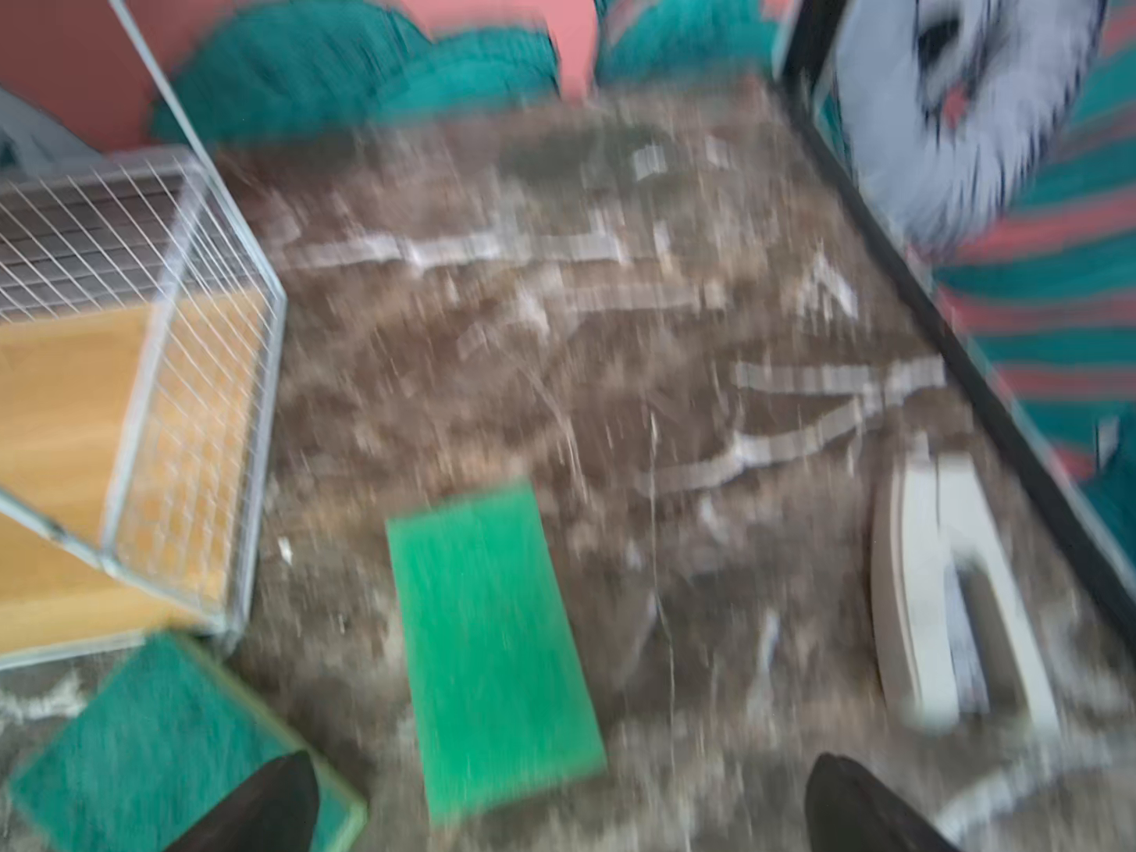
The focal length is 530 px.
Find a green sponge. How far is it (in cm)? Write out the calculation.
Location: (508, 730)
Edges: (408, 673), (569, 629)
Size in the image = sqrt((569 - 408)**2 + (673 - 629)**2) = 167 px
Actual size ~ 6.9 cm
Distance from the camera = focal length * actual size / size in the image = 530 * 6.9 / 167 = 21.9 cm
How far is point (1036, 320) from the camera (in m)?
0.320
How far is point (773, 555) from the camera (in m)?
0.252
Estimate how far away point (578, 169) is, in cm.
38.0
